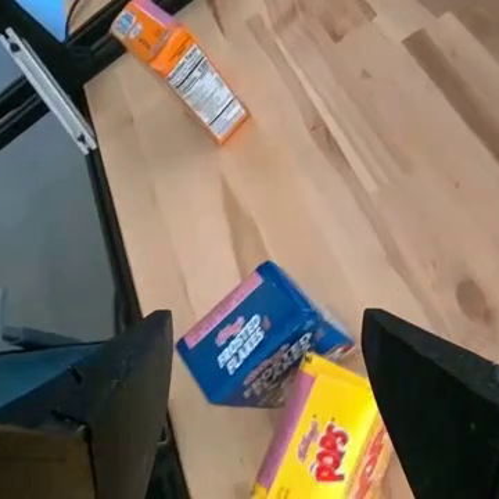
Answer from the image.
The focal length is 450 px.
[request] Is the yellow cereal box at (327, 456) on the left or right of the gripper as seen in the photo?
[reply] Right for the yellow cereal box at (327, 456).
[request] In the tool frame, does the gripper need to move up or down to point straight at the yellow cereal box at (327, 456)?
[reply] The gripper should go down.
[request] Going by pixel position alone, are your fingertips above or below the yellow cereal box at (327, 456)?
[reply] The fingertips appear above the yellow cereal box at (327, 456) in the 2D image.
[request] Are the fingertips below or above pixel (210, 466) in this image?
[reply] In the image, the fingertips are above pixel (210, 466).
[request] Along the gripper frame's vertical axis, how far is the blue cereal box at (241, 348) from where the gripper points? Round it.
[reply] Move 0.07 meters down.
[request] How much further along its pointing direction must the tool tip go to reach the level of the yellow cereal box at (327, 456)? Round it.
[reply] 0.05 meters ahead.
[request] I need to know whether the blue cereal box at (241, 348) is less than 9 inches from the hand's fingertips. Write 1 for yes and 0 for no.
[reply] 1
